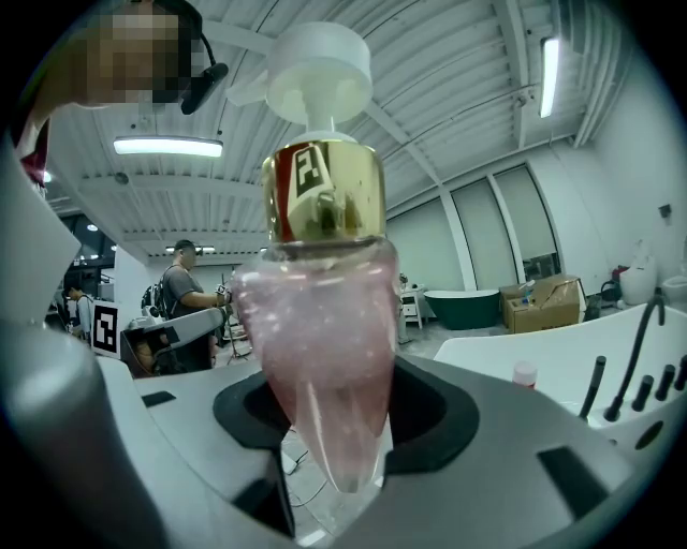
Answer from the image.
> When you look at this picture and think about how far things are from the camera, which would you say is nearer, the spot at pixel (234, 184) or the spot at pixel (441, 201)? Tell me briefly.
Closer: the spot at pixel (234, 184)
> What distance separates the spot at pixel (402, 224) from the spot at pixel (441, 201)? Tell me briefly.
1.13 meters or so.
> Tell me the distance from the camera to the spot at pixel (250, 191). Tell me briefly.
Maybe 2.30 meters.
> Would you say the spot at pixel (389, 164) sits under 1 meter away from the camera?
no
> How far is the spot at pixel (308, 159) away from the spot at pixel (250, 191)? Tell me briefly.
Close to 3.01 meters.
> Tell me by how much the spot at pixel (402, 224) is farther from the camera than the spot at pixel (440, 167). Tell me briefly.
Close to 1.33 meters.
